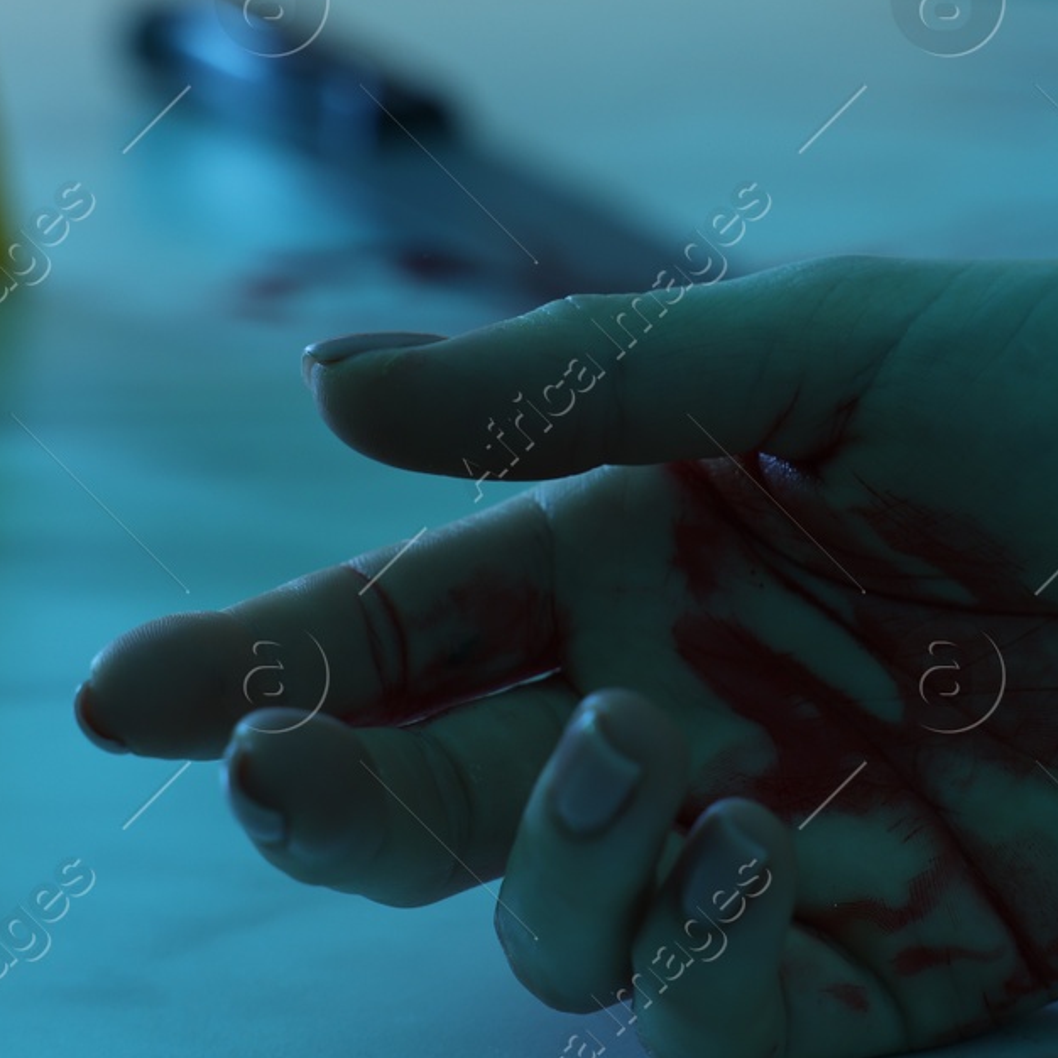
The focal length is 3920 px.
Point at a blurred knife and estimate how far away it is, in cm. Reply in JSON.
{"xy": [392, 149], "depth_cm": 101.7}
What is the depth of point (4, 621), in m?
0.80
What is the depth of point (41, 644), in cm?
79.0
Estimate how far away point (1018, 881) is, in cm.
65.8
